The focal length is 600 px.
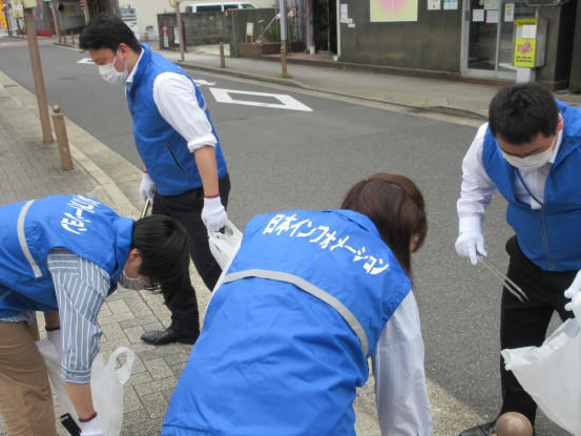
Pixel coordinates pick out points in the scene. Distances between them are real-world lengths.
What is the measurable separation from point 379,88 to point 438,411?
1121 centimetres

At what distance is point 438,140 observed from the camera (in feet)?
27.8

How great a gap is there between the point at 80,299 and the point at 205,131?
1295 mm

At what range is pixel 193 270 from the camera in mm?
4671

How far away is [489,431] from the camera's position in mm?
2748

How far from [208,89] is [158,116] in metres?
11.7

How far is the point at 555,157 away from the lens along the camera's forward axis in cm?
211

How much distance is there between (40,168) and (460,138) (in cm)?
576

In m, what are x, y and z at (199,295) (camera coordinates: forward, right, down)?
(4.22, -0.64, 0.54)

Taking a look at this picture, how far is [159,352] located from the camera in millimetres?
3537

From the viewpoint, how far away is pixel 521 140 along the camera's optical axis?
6.44ft

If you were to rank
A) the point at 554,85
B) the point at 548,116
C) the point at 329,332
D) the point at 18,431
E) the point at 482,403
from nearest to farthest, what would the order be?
1. the point at 329,332
2. the point at 548,116
3. the point at 18,431
4. the point at 482,403
5. the point at 554,85

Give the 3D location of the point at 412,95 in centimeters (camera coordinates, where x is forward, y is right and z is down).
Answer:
(1221, 250, -252)

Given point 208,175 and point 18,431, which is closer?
point 18,431

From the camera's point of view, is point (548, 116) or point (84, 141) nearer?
point (548, 116)

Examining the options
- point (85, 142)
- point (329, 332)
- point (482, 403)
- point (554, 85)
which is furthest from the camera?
point (554, 85)

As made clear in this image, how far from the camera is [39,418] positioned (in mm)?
2518

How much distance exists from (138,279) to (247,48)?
20.2 metres

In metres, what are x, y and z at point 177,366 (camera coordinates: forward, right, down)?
(3.38, -0.64, 0.83)

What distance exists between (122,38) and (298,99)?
9820mm

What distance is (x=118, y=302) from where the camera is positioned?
4.19 meters

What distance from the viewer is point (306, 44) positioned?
842 inches

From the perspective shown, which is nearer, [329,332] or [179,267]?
[329,332]
